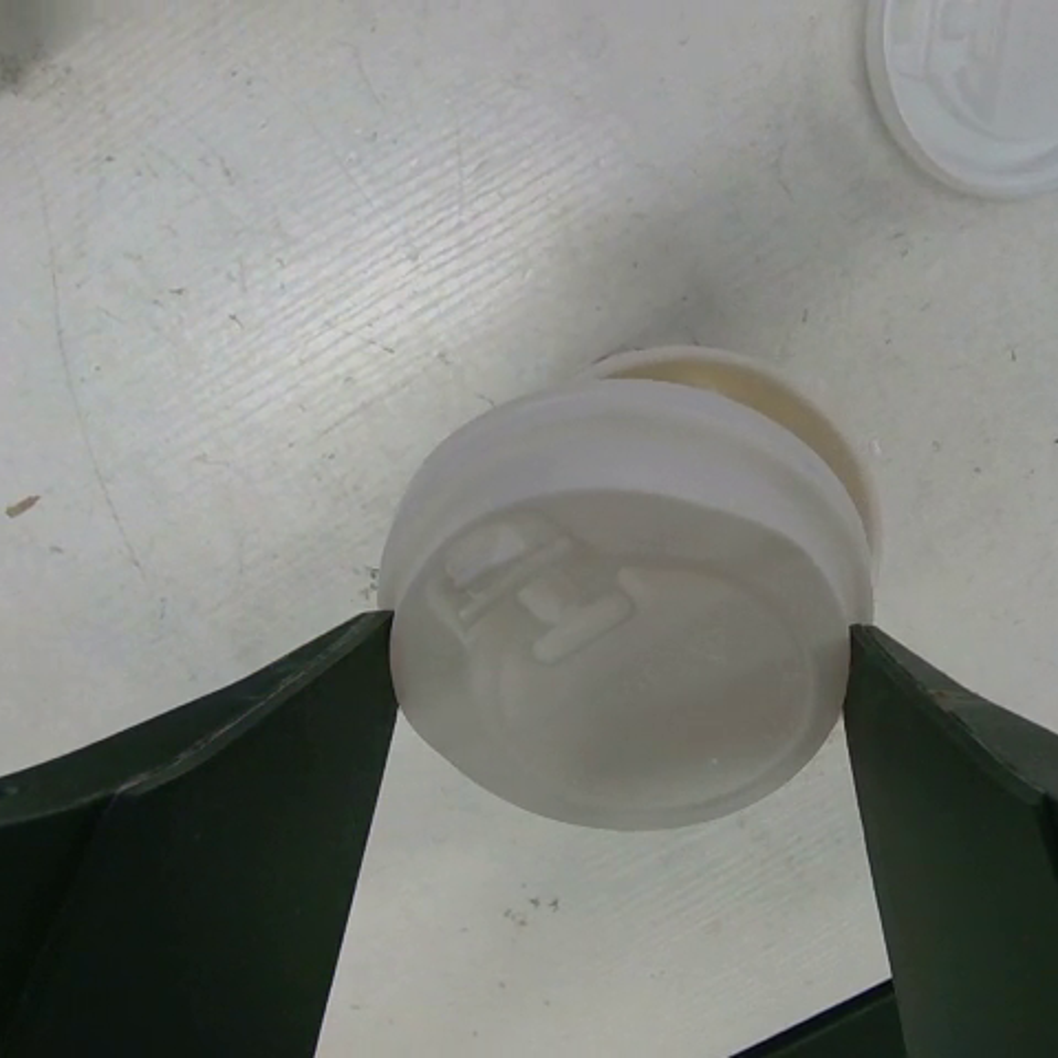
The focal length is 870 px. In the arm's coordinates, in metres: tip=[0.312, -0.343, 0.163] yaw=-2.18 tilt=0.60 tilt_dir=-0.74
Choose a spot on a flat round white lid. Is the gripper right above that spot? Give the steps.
Flat round white lid: at (1026, 84)
Going straight down, the gripper lands at: (618, 638)
Gap right in the image ≈ 0.124 m
Gap up in the image ≈ 0.114 m
Image right, in the arm's axes = (cos(yaw), sin(yaw)) = (cos(-2.18), sin(-2.18)) = (-0.572, -0.820)
Image up, in the arm's axes = (-sin(yaw), cos(yaw)) = (0.820, -0.572)
Move = gap right × image right + gap up × image up = 0.124 × (-0.572, -0.820) + 0.114 × (0.820, -0.572) = (0.023, -0.167) m
Goal = tip + move = (0.312, -0.343) + (0.023, -0.167) = (0.335, -0.510) m
Distance to move = √(0.023² + (-0.167)²) = 0.169 m
Lined up (within 0.02 m)? 0.169 ≥ 0.02, so no
